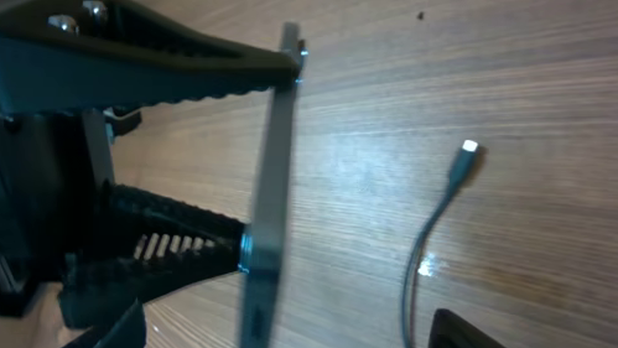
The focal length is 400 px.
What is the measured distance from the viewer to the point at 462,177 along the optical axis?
0.292 m

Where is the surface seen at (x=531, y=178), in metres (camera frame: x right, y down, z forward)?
(0.144, 0.003, 0.268)

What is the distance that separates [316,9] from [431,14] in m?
0.140

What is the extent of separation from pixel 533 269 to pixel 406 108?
15.3 centimetres

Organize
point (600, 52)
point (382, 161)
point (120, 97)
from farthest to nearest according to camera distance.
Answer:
point (382, 161), point (600, 52), point (120, 97)

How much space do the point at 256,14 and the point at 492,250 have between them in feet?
1.284

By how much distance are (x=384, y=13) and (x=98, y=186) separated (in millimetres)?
308

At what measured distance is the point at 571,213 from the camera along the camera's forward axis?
0.250 metres

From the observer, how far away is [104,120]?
0.169 metres

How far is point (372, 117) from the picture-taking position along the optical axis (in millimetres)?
358

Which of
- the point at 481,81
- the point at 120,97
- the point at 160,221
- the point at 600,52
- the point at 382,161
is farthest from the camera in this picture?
the point at 382,161

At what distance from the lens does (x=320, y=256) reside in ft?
1.167

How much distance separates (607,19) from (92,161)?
31.0cm

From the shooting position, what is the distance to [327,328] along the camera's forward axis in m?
0.334

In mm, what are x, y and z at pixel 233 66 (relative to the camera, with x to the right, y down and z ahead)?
(-21, -30, 111)

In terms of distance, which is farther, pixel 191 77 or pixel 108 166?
pixel 108 166

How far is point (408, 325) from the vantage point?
0.294 metres

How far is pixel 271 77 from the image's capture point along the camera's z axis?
0.380ft

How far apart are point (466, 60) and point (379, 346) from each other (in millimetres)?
228

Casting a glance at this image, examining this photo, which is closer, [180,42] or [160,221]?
[180,42]

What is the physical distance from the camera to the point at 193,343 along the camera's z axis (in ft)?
1.420

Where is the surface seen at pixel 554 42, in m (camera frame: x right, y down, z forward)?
(0.165, -0.089, 0.280)

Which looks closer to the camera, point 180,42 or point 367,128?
point 180,42
